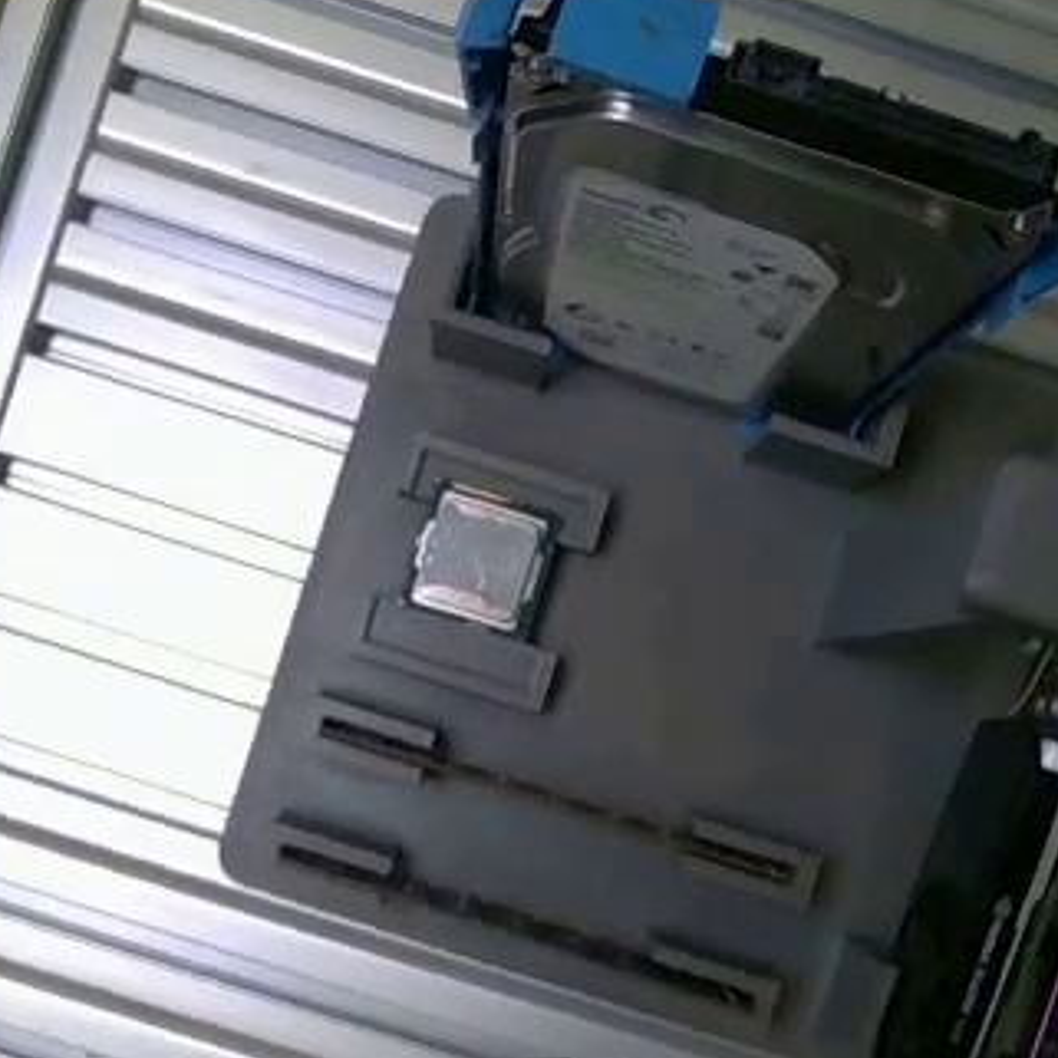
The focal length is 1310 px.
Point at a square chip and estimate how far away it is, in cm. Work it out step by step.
Location: (486, 548)
Edges: (418, 539), (541, 578)
Apparent size = √((541 − 418)² + (578 − 539)²) = 129 px
Physical size ≈ 3.5 cm
Depth = focal length × physical size / apparent size = 1310 × 3.5 / 129 = 35.5 cm
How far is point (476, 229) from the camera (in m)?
0.308
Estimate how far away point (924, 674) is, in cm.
37.1
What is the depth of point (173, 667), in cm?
37.7
